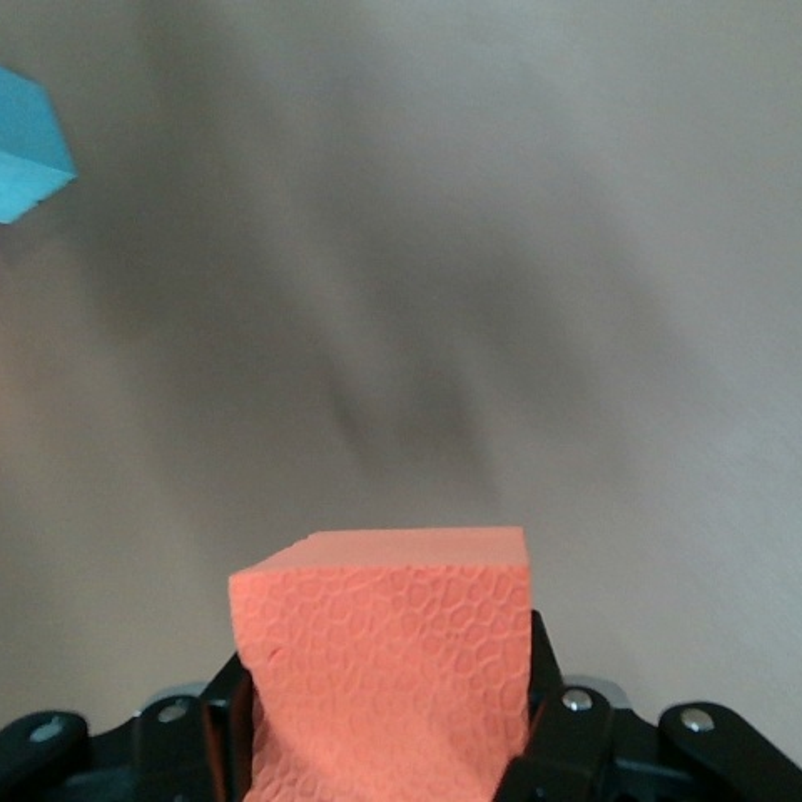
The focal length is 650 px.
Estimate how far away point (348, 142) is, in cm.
32.4
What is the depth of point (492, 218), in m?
0.304
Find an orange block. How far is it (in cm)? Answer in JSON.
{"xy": [385, 642], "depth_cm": 12.1}
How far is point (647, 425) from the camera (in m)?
0.288
